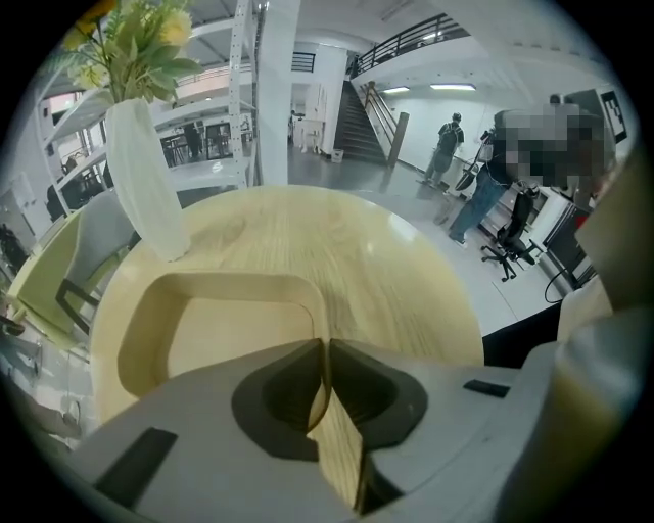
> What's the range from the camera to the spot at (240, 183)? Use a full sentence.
The distance between the lens and the spot at (240, 183) is 774 mm.
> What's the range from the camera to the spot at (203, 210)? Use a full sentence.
The distance between the lens and the spot at (203, 210) is 274 mm.
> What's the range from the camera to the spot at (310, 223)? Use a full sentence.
The distance between the lens and the spot at (310, 223) is 287 mm.
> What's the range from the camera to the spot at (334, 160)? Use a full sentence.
The distance between the lens and the spot at (334, 160) is 2627 mm.
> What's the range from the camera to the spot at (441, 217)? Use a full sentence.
The distance between the lens and the spot at (441, 217) is 2071 mm.
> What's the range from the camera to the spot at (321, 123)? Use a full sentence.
The distance between the lens and the spot at (321, 123) is 2843 mm.
